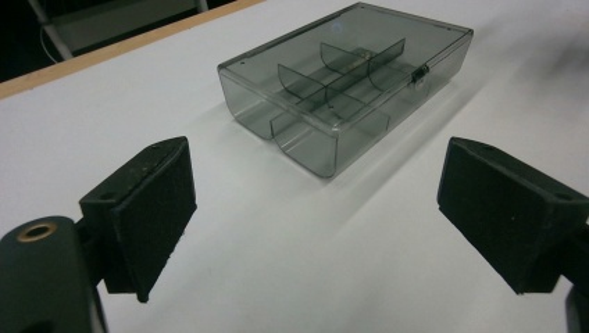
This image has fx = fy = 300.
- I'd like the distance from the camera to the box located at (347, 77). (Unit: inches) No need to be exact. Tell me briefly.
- The depth of the box located at (347, 77) is 10 in.
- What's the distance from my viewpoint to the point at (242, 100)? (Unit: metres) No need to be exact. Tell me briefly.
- Along the camera's viewing axis, the point at (242, 100) is 0.24 m out.
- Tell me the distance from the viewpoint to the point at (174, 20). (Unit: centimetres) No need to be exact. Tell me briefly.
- Looking through the camera, the point at (174, 20) is about 166 cm away.
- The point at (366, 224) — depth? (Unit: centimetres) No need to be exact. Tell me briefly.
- The range from the camera to the point at (366, 224) is 19 cm.
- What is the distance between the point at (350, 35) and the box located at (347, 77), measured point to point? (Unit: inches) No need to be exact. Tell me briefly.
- The distance from the point at (350, 35) to the box located at (347, 77) is 4 in.
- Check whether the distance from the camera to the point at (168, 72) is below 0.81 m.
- yes
